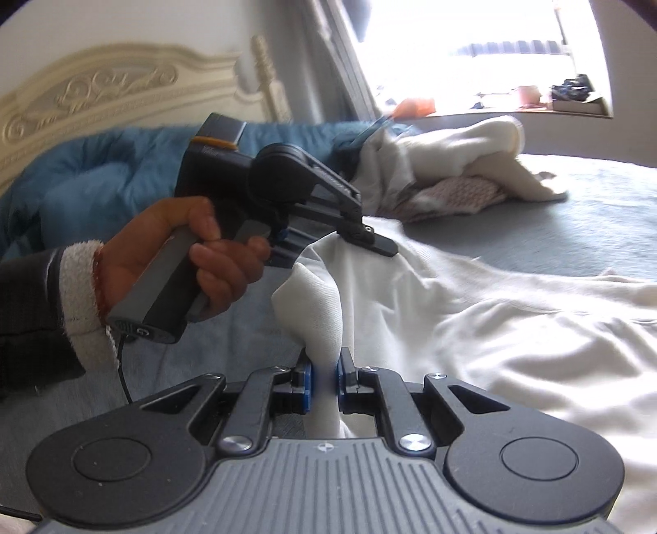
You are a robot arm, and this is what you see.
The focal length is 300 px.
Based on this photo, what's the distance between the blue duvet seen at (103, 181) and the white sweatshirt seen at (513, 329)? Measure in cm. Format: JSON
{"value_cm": 72.5}
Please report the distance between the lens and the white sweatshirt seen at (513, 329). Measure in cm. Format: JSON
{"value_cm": 23.1}
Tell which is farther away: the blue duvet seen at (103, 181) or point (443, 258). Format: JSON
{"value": "blue duvet seen at (103, 181)"}
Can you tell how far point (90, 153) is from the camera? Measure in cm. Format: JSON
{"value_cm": 60.7}
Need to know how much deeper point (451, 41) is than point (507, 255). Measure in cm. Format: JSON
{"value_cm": 128.5}
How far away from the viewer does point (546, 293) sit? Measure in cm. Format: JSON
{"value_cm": 25.0}
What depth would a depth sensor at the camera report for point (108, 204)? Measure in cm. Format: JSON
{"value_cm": 45.0}
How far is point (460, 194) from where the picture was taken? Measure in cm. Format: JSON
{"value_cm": 48.3}
